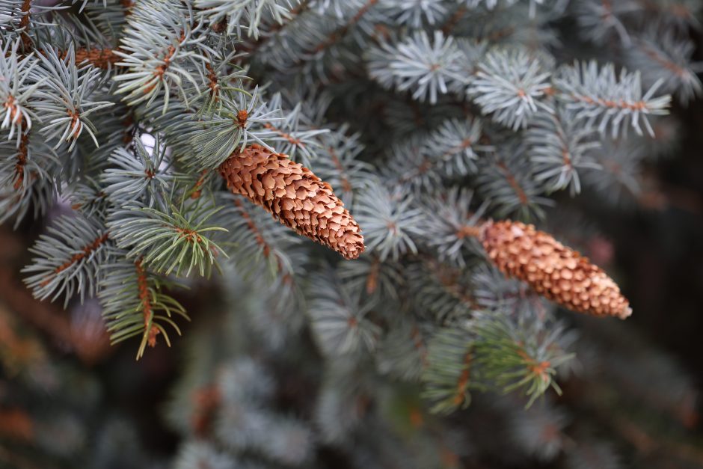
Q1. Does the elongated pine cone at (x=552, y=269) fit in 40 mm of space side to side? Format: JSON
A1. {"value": true}

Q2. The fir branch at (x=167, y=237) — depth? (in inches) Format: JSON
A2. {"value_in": 13.1}

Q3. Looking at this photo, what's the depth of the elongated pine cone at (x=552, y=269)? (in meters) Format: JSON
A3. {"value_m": 0.372}

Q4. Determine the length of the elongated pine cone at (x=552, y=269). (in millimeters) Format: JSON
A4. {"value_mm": 83}

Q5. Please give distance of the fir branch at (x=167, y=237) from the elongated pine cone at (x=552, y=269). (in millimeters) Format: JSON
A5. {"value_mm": 179}

